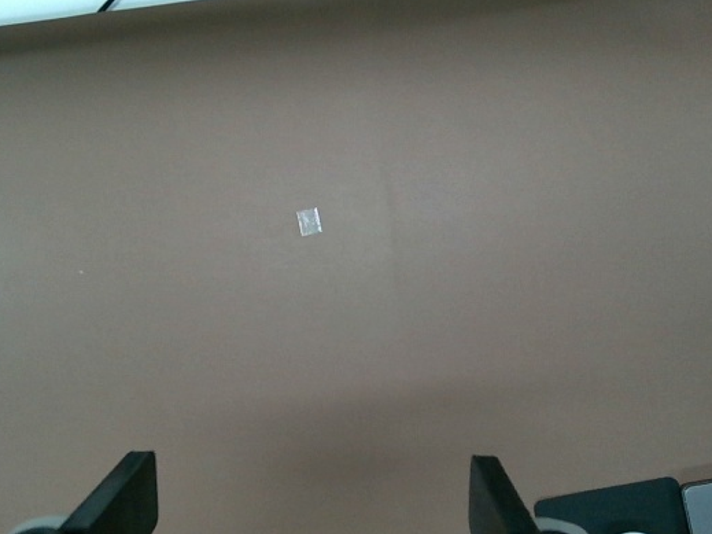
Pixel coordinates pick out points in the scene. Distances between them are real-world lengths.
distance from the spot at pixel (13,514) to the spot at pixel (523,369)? roughly 62.3 centimetres
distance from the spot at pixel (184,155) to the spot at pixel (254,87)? roughly 11.6 centimetres
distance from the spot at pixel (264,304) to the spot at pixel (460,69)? roughly 35.6 centimetres
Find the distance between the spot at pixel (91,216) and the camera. roughly 63.1 centimetres
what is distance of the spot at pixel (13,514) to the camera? roughly 62.1 centimetres
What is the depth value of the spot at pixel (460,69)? roughly 61.7 centimetres
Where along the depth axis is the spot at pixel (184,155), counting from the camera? roughly 62.8 centimetres
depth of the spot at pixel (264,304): roughly 61.9 centimetres
